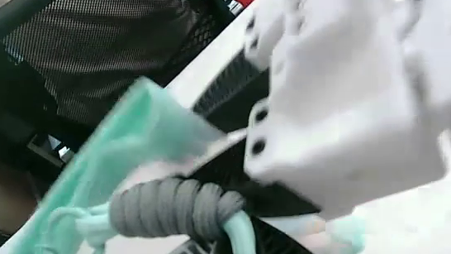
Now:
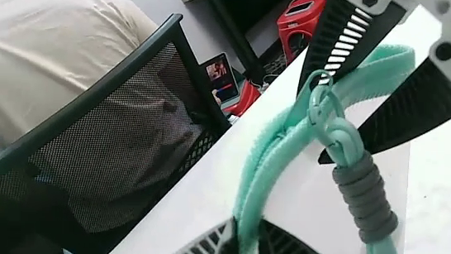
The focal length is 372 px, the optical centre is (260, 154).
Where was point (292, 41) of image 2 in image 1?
out of view
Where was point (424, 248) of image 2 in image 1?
[431, 198]
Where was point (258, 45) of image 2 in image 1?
out of view
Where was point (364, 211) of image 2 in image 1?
moved
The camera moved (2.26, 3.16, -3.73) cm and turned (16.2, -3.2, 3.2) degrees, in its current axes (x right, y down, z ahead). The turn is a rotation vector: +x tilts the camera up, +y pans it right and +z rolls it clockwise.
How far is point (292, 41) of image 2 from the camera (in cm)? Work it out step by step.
In image 1: out of view, so can't triangulate
Depth by eye: about 246.6 cm
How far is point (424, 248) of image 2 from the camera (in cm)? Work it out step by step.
In image 1: (431, 198)
Lens distortion: small
Corrected for the turn = (431, 198) rotated by (-16.2, 3.2, -3.2) degrees = (477, 303)
Parallax in y = 303 - 248 = 55 px
Pixels from centre = 303 - 154 = 149 px
Depth = (focal length * move down - pixels from centre * move ahead) / parallax = (372 * 3.16 - 149 * (-3.73)) / 55 = (1175.52 - (-555.77)) / 55 = 1731.29 / 55 = 31.5 cm
